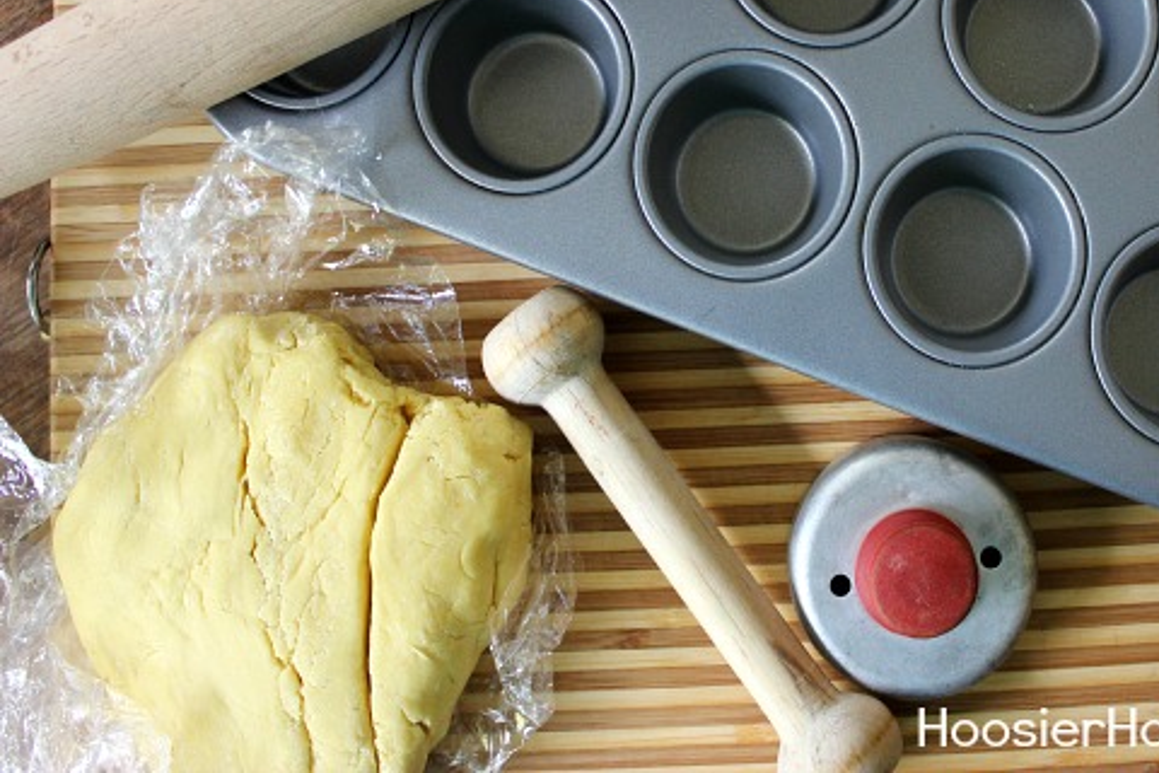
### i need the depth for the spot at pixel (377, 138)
42.5 cm.

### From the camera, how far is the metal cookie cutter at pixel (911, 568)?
41.0 cm.

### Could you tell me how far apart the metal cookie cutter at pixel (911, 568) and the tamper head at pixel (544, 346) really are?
9.3 cm.

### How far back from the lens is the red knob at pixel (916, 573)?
41.0 cm.

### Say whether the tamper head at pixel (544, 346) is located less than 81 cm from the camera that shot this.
Yes.

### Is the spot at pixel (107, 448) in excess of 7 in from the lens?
Yes.

